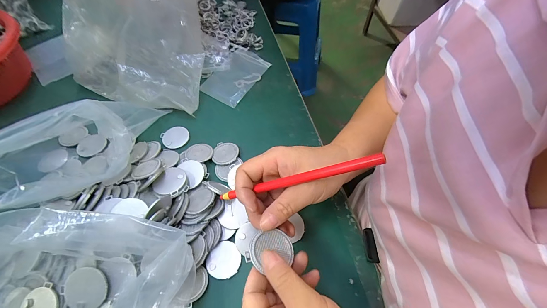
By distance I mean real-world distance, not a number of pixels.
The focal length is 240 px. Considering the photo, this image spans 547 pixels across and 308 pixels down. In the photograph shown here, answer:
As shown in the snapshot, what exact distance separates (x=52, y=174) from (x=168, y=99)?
0.191m

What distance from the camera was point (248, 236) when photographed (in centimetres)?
29.1

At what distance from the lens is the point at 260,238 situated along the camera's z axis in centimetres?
22.1

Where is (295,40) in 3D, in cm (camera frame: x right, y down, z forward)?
(13.7, -70.5, 151.1)

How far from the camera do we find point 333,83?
1.430m

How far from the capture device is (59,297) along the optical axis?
23.6cm

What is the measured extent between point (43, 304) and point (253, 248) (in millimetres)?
216

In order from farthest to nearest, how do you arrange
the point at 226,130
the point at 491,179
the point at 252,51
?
the point at 252,51 > the point at 226,130 > the point at 491,179

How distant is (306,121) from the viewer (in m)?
0.402

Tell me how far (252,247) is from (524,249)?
176mm

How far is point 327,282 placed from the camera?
27.6 centimetres

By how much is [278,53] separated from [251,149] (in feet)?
0.755

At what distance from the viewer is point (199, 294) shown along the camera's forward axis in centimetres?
26.5

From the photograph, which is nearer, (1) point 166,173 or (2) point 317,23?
(1) point 166,173

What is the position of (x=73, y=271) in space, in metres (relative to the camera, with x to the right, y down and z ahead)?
(-0.196, 0.115, 0.238)

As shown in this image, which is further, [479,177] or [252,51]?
[252,51]

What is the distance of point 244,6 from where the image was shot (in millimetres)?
563

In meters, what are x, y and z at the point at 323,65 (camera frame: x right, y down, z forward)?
(0.301, -0.534, 1.471)

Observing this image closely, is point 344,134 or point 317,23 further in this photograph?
point 317,23

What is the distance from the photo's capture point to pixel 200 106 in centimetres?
41.4

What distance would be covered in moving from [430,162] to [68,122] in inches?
15.07

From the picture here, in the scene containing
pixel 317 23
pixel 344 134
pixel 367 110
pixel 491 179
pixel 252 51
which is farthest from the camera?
pixel 317 23

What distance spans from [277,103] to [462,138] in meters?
0.295
